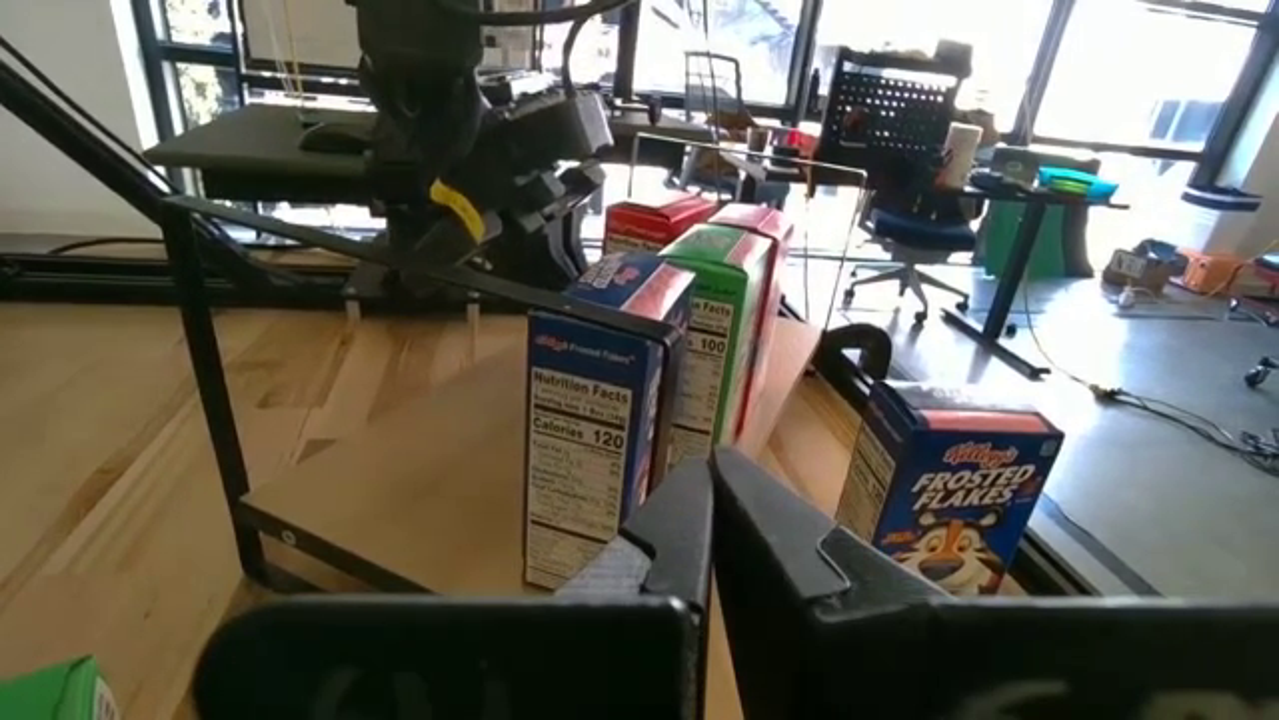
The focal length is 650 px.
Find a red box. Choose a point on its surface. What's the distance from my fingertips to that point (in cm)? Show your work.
Where the fingertips would meet: at (714, 471), depth ≈ 10.9 cm
Red box: at (646, 223), depth ≈ 35.9 cm
Forward = object depth - fingertip depth = 35.9 - 10.9 = 25.0 cm
Right of the fingertips ≈ -1.3 cm
Down from the fingertips ≈ -9.4 cm
Total distance = √(forward² + right² + down²) = √(25.0² + (-1.3)² + (-9.4)²) = 26.7 cm
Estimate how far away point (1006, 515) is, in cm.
28.8
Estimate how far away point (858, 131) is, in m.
2.223
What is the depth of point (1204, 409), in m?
2.701
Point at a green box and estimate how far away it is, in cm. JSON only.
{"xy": [716, 251], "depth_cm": 29.7}
